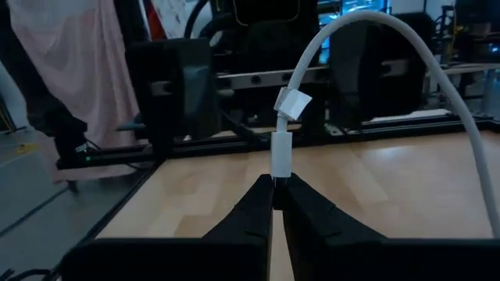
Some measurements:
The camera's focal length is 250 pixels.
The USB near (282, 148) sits 18 millimetres from the gripper's fingertips.
